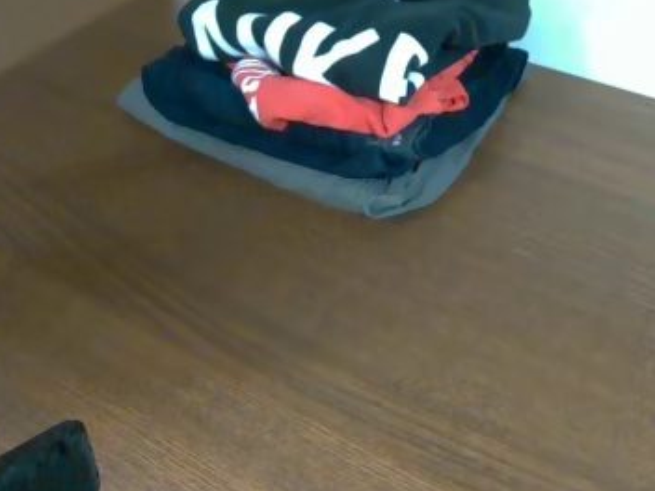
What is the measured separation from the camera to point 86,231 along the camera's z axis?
46.8 cm

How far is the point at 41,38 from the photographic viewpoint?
648 millimetres

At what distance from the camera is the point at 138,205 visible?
1.586 ft

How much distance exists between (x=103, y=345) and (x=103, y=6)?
45.2cm

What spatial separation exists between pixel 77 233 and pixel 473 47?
32.7 centimetres

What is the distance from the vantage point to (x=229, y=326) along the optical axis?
0.401 m

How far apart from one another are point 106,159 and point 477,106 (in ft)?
1.009

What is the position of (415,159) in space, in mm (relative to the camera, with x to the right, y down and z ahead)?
(64, -62, 431)

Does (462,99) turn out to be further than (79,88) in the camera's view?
No

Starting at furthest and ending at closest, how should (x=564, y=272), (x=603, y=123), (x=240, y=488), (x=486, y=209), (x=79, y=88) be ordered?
(x=79, y=88), (x=603, y=123), (x=486, y=209), (x=564, y=272), (x=240, y=488)

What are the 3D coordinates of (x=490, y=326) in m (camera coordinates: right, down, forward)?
(0.107, 0.053, 0.386)

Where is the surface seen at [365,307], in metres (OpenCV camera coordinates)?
(0.026, 0.041, 0.402)

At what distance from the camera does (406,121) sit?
418mm

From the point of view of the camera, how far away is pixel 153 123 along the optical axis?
529 mm

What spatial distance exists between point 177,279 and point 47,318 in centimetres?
8.4

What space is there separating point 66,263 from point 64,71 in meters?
0.260

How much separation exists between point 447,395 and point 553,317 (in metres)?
0.093

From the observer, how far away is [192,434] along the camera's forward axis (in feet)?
1.158

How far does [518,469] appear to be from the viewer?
1.058ft

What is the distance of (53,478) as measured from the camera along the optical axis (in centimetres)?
8.8

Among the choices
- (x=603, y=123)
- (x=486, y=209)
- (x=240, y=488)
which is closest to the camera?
(x=240, y=488)

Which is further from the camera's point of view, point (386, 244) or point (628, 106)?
point (628, 106)

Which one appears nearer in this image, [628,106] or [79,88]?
[628,106]
